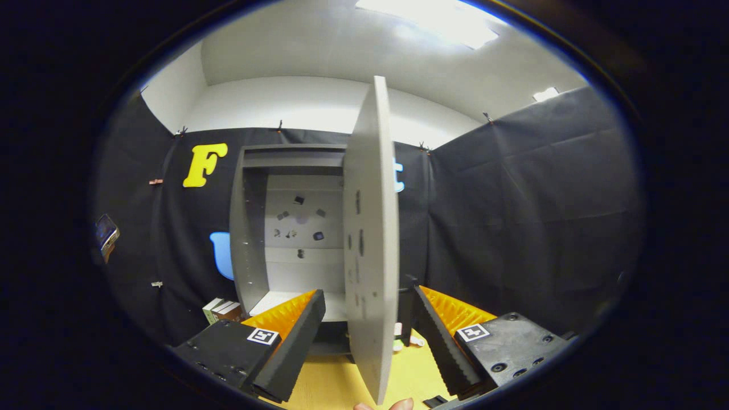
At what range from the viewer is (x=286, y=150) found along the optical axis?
0.541m

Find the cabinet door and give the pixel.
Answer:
(370, 239)

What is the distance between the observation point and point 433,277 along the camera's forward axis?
1.284 meters

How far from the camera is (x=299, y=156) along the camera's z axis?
1.818 ft

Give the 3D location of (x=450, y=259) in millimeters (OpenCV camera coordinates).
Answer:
(578, 381, 1197)

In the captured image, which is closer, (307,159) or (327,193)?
(307,159)

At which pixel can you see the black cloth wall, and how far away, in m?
(512, 216), 0.740 m

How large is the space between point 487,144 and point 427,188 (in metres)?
0.686

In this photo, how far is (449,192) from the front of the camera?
1.312 metres

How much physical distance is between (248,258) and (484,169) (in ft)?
4.209

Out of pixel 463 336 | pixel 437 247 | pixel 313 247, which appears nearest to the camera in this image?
pixel 463 336

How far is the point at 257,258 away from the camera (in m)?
0.620

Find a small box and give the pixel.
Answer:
[221, 310]

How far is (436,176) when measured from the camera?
1.486m

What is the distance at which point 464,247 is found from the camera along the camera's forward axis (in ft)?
3.536

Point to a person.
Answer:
(406, 405)

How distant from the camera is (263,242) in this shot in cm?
71.0

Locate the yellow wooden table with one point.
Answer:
(336, 387)

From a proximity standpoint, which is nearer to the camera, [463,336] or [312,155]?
[463,336]

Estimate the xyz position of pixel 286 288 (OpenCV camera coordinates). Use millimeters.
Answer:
(-369, 388, 711)

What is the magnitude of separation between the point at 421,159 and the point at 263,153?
1355 millimetres

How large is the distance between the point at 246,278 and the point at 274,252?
24.2 centimetres
